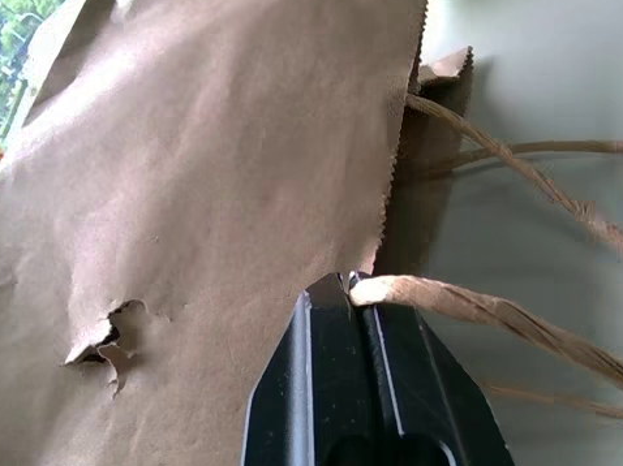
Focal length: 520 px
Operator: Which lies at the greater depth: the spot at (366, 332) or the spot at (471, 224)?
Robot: The spot at (471, 224).
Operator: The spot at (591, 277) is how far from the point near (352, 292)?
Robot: Roughly 66 millimeters.
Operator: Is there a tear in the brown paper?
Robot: Yes, there is.
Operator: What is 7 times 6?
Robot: 42
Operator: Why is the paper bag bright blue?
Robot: The paper bag is brown, not bright blue.
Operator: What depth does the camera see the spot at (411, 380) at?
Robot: Depth: 66 millimeters.
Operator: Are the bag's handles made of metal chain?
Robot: No, they look like twisted paper cord.
